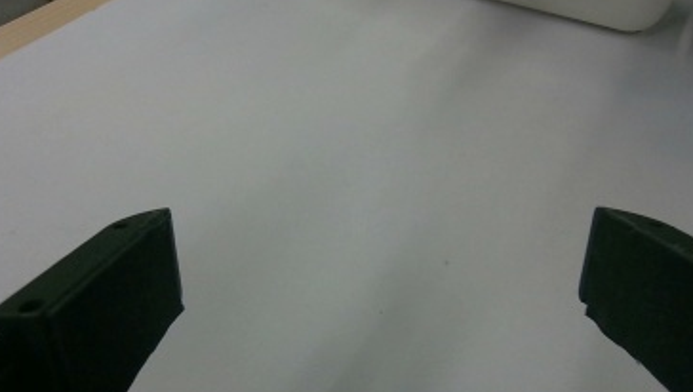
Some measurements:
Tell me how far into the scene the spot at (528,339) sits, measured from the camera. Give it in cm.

17.3 cm.

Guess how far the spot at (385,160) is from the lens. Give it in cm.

23.6 cm.

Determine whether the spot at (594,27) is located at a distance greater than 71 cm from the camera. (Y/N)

N.

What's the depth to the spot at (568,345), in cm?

17.2 cm.

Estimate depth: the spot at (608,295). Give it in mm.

87 mm.

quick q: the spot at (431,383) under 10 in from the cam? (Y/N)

Y.

